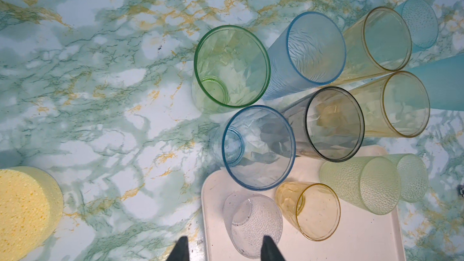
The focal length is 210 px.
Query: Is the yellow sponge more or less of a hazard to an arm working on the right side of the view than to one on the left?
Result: less
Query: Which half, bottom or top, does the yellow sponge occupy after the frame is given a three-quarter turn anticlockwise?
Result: top
